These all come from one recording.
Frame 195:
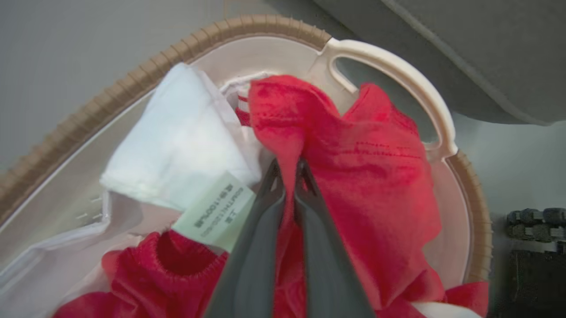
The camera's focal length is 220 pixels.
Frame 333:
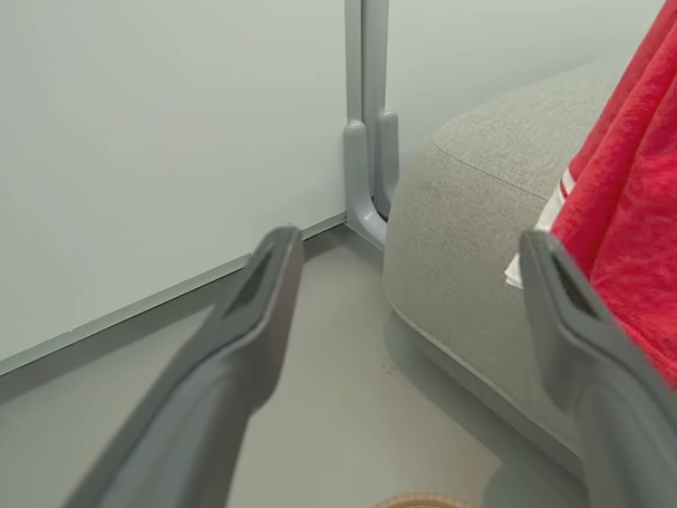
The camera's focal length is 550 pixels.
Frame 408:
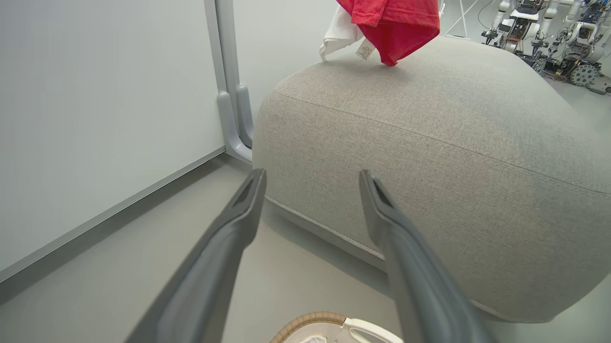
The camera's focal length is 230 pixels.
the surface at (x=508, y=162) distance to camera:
262 millimetres
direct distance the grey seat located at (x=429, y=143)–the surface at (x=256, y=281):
406 millimetres
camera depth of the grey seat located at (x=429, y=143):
295 millimetres
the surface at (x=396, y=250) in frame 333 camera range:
632 millimetres
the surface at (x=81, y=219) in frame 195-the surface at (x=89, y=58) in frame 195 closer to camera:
the surface at (x=81, y=219) in frame 195
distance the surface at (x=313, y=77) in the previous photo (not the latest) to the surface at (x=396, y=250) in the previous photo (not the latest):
302 millimetres
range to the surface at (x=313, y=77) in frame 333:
773 millimetres
